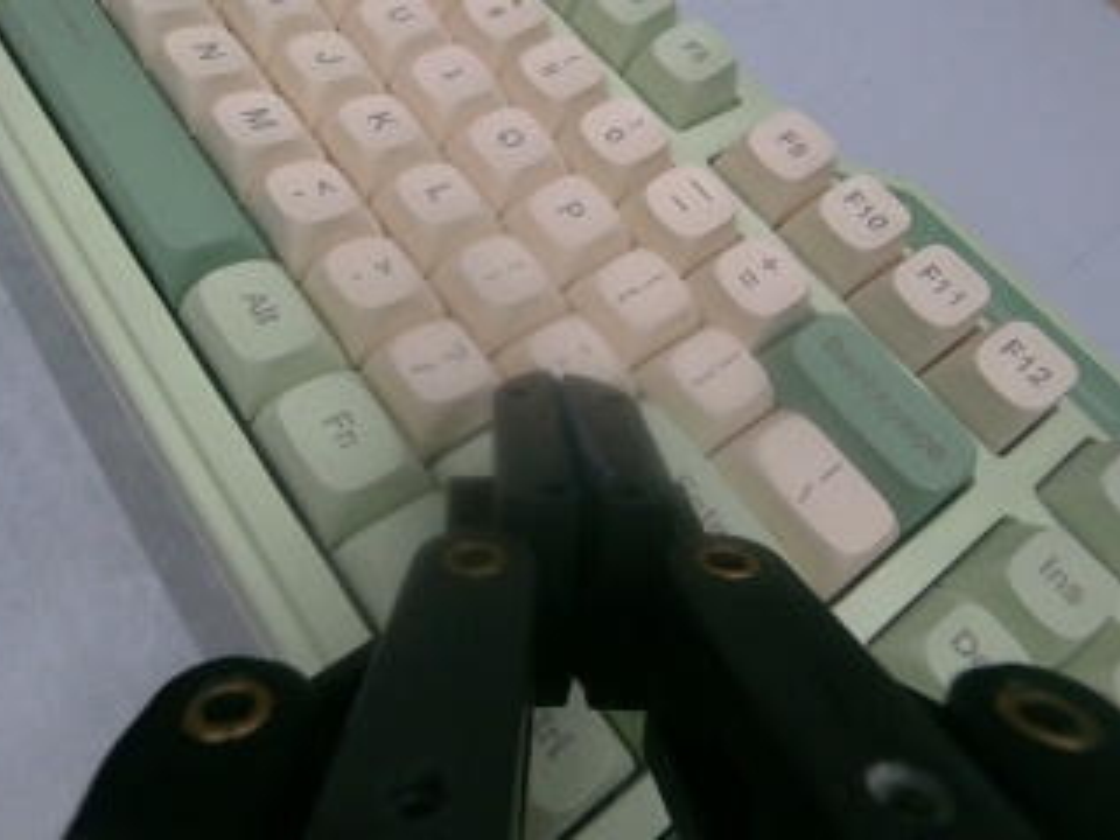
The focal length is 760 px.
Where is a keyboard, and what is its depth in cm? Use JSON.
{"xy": [372, 204], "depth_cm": 13.1}
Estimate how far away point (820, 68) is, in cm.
23.0
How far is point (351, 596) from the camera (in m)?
0.104
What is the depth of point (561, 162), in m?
0.139
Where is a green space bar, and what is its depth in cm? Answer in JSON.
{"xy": [169, 204], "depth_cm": 11.9}
